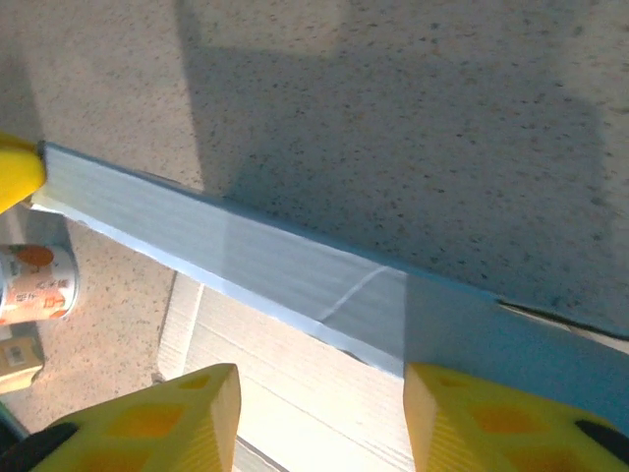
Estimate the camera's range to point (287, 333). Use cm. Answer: Point (287, 333) sits about 26.2 centimeters away.
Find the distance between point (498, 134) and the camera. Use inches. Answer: Looks like 8.1 inches.
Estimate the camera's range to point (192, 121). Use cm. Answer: The camera is 30.6 centimeters from point (192, 121).
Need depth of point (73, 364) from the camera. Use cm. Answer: The depth is 37.5 centimeters.
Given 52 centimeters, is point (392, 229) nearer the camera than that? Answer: Yes.
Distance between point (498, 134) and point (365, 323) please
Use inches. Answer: About 6.2 inches, straight-line.
